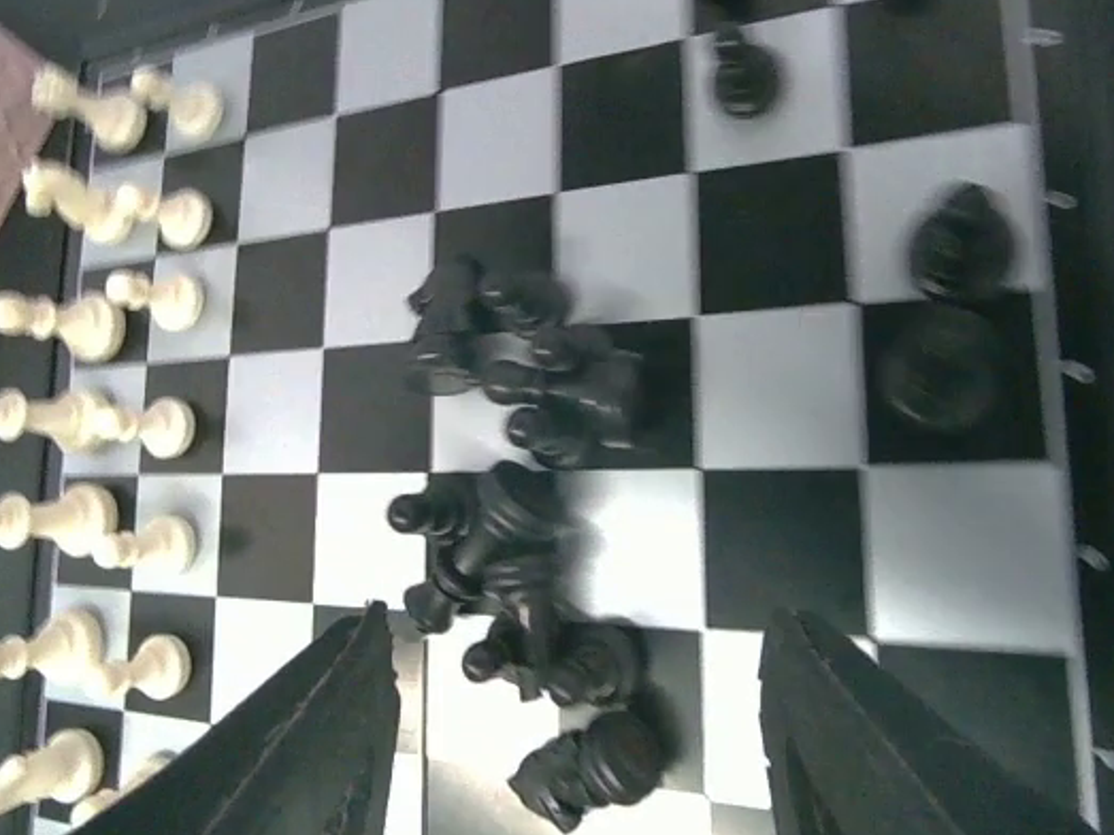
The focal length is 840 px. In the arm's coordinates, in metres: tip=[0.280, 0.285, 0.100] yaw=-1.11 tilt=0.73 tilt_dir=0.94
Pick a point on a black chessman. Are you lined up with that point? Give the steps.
Black chessman: at (608, 765)
Where the gripper would land if lowered straight down: (721, 597)
Error right in the image: about -0.021 m
Error up in the image: about -0.031 m
Image right, in the arm's axes = (cos(yaw), sin(yaw)) = (cos(-1.11), sin(-1.11)) = (0.445, -0.896)
Image up, in the arm's axes = (-sin(yaw), cos(yaw)) = (0.896, 0.445)
Move = error right * image right + error up * image up = -0.021 * (0.445, -0.896) + (-0.031) * (0.896, 0.445) = (-0.037, 0.005) m
Goal = tip + move = (0.280, 0.285) + (-0.037, 0.005) = (0.243, 0.290) m
Distance to move = sqrt((-0.037)^2 + 0.005^2) = 0.037 m
Lined up (within 0.02 m)? 0.037 >= 0.02, so no
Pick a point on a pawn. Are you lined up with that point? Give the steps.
Pawn: at (748, 69)
Where the gripper would land if lowered straight down: (721, 597)
Error right in the image: about 0.011 m
Error up in the image: about 0.105 m
Image right, in the arm's axes = (cos(yaw), sin(yaw)) = (cos(-1.11), sin(-1.11)) = (0.445, -0.896)
Image up, in the arm's axes = (-sin(yaw), cos(yaw)) = (0.896, 0.445)
Move = error right * image right + error up * image up = 0.011 * (0.445, -0.896) + 0.105 * (0.896, 0.445) = (0.099, 0.037) m
Goal = tip + move = (0.280, 0.285) + (0.099, 0.037) = (0.379, 0.322) m
Distance to move = sqrt(0.099^2 + 0.037^2) = 0.106 m
Lined up (within 0.02 m)? 0.106 >= 0.02, so no
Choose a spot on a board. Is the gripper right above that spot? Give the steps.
Board: at (499, 101)
Where the gripper would land if lowered straight down: (721, 597)
Error right in the image: about -0.050 m
Error up in the image: about 0.114 m
Image right, in the arm's axes = (cos(yaw), sin(yaw)) = (cos(-1.11), sin(-1.11)) = (0.445, -0.896)
Image up, in the arm's axes = (-sin(yaw), cos(yaw)) = (0.896, 0.445)
Move = error right * image right + error up * image up = -0.050 * (0.445, -0.896) + 0.114 * (0.896, 0.445) = (0.080, 0.096) m
Goal = tip + move = (0.280, 0.285) + (0.080, 0.096) = (0.360, 0.381) m
Distance to move = sqrt(0.080^2 + 0.096^2) = 0.125 m
Lined up (within 0.02 m)? 0.125 >= 0.02, so no
